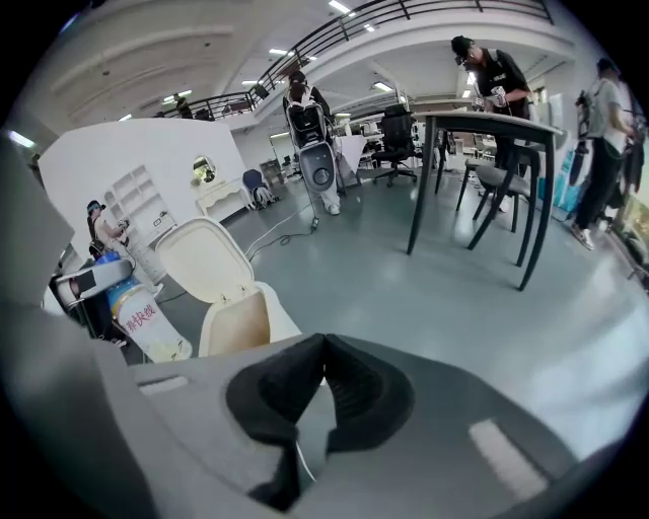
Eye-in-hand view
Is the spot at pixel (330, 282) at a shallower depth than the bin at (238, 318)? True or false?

False

